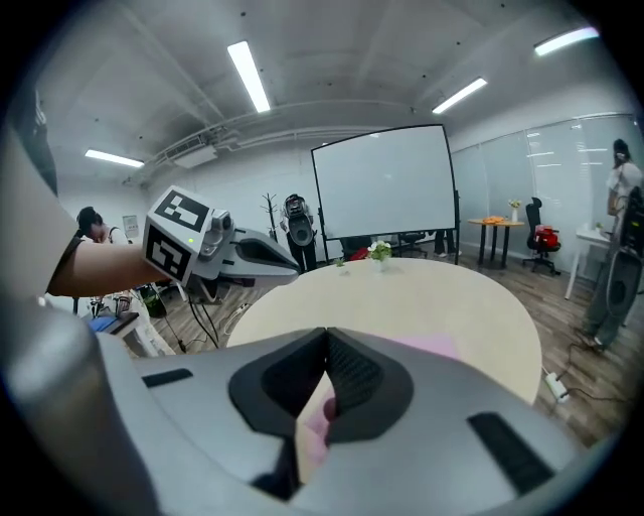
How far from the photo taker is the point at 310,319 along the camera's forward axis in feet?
1.488

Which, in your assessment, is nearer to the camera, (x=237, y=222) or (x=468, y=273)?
(x=468, y=273)

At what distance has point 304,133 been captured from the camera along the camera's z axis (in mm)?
2436

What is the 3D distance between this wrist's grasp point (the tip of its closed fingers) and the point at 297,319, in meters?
0.399

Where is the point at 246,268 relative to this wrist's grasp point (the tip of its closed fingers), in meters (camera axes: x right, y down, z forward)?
(-0.087, -0.037, 0.056)

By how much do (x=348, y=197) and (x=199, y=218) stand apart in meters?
1.297

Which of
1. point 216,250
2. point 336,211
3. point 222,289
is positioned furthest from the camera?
point 336,211

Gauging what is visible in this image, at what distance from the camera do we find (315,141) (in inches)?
115.22

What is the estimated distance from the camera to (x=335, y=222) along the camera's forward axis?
140.7 cm

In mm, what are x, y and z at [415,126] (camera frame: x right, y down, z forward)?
(715, -1046, 916)

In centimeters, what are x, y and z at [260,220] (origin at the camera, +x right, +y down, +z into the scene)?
(-147.2, -74.8, 311.0)

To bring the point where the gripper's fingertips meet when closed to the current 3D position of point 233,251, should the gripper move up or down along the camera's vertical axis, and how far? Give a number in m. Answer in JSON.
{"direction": "up", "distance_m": 0.057}

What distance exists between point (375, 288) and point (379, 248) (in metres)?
0.217

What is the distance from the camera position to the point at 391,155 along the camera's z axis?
1061mm

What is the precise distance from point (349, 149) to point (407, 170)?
1.699ft

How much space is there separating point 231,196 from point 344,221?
296.2 centimetres

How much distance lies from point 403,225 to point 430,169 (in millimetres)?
514

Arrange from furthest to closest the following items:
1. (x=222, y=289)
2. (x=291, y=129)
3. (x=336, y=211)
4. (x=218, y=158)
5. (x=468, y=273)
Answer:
(x=218, y=158)
(x=291, y=129)
(x=336, y=211)
(x=468, y=273)
(x=222, y=289)

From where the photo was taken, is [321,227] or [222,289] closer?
[222,289]

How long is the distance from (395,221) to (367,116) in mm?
3360

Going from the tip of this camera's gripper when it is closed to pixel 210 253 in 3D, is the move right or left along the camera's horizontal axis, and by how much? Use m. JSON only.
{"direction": "left", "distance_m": 0.117}

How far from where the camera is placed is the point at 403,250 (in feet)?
10.760

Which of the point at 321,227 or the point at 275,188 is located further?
the point at 275,188

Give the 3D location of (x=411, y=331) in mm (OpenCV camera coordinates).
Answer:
(207, 190, 326)

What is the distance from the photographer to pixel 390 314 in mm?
406

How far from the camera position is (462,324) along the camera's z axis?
28.7cm

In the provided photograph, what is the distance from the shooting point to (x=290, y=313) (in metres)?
0.500
